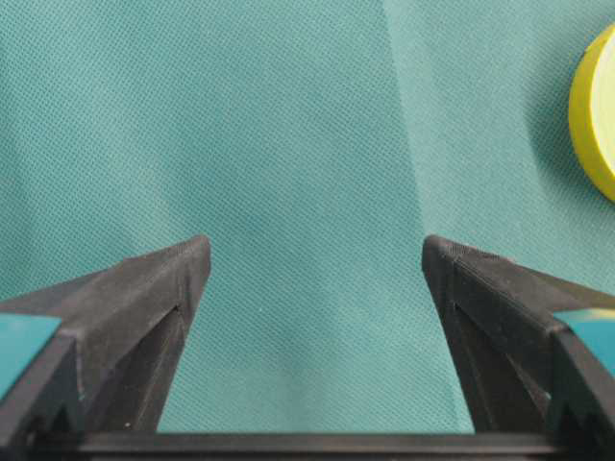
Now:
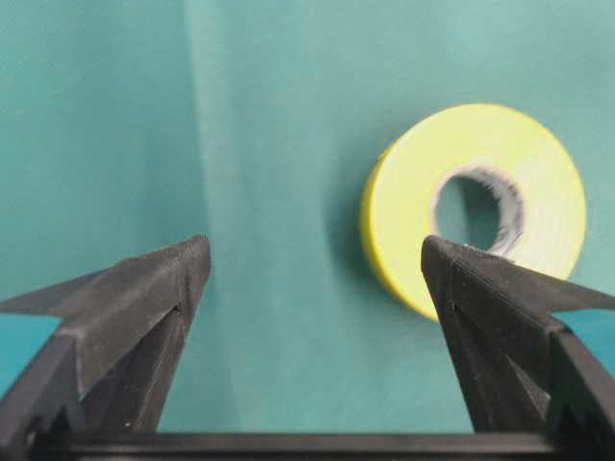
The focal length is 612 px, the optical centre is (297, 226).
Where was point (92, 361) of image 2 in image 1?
on the gripper
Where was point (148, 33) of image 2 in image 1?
out of view
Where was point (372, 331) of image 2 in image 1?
[584, 238]
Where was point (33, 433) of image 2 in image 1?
on the gripper
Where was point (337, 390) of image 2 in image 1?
hidden
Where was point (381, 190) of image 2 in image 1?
[600, 83]
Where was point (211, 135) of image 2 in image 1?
[403, 41]
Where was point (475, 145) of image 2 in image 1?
out of view
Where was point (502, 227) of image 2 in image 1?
out of view
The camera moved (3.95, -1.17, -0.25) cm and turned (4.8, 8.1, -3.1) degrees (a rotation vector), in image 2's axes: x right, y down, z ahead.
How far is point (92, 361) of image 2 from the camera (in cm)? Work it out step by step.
In image 1: it moves with the camera, so can't triangulate
Depth: about 10.1 cm
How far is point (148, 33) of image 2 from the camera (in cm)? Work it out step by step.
In image 1: out of view, so can't triangulate
Depth: about 22.0 cm
